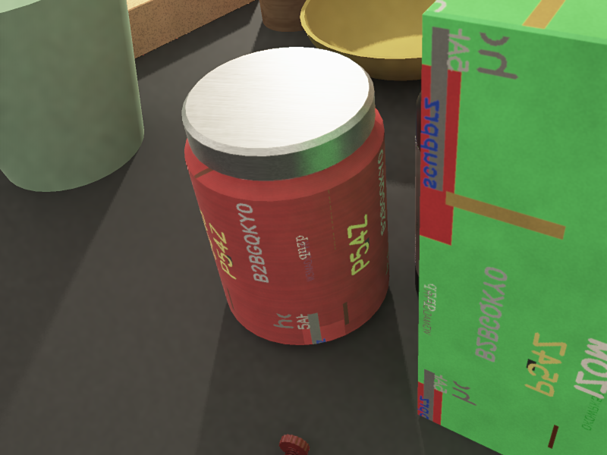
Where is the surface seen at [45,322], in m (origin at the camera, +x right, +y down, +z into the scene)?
(-0.132, 0.048, 0.330)

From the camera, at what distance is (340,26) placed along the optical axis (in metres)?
0.500

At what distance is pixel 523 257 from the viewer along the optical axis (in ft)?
0.591

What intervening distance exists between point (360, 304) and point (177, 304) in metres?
0.098

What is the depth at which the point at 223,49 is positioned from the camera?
523 millimetres

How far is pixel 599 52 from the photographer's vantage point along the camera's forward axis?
0.132 meters

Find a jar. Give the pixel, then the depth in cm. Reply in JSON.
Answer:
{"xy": [292, 190], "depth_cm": 23.4}

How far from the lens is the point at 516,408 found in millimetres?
227

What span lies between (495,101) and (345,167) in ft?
0.300

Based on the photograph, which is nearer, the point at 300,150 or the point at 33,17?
the point at 300,150

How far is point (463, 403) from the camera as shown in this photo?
24.4cm

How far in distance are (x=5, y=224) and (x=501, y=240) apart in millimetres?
316

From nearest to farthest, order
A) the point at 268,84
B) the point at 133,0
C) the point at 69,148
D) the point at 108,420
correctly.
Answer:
the point at 268,84
the point at 108,420
the point at 69,148
the point at 133,0

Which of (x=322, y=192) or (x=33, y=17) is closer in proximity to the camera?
(x=322, y=192)

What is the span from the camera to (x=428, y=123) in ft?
0.553

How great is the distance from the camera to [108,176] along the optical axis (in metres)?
0.415

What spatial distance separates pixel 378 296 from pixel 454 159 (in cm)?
13.6

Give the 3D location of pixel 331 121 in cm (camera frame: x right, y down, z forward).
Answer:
(1.0, -3.8, 23.2)
